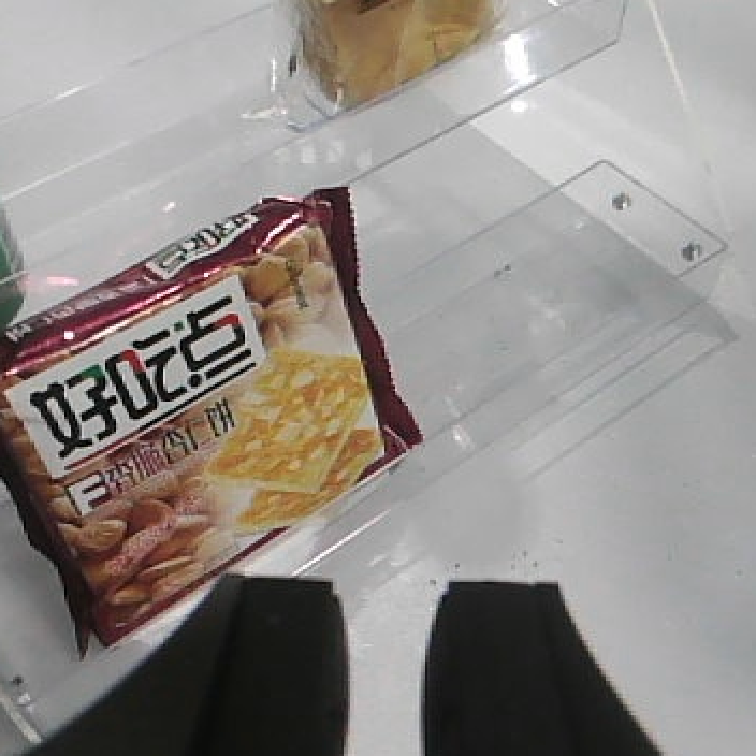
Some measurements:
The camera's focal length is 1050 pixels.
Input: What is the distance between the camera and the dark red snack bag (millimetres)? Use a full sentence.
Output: The dark red snack bag lies at roughly 335 mm from the camera.
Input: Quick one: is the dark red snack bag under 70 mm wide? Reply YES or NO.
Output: NO.
